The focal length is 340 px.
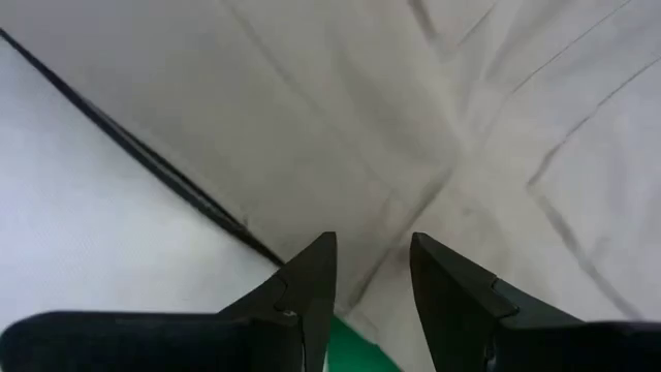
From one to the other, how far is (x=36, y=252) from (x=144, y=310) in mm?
38

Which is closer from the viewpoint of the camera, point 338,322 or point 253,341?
point 253,341

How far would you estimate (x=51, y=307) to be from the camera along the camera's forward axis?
10.4cm

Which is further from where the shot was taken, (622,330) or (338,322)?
(338,322)

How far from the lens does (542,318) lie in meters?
0.056

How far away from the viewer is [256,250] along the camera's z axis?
127 millimetres

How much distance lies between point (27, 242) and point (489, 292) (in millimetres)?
134

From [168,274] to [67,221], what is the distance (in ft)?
0.120

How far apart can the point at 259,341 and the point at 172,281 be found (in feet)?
0.299

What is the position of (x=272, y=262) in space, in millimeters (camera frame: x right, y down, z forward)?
(-23, 28, 127)

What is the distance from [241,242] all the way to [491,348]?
0.303ft

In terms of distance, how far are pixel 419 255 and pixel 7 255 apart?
12.5 centimetres

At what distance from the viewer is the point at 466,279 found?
2.82 inches

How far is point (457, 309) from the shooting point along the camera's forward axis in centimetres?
7.0

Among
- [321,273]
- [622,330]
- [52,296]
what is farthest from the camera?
[52,296]

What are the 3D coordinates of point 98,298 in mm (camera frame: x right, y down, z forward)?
(-77, 35, 108)

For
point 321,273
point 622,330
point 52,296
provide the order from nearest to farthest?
point 622,330 → point 321,273 → point 52,296

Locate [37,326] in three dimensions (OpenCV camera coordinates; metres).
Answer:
(-0.033, 0.015, 0.036)

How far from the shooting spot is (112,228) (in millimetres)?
113

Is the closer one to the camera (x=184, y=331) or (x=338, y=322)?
(x=184, y=331)

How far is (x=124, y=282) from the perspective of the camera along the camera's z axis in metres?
0.111

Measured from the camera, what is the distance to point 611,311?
0.560 ft

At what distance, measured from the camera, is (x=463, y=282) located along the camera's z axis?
0.229ft
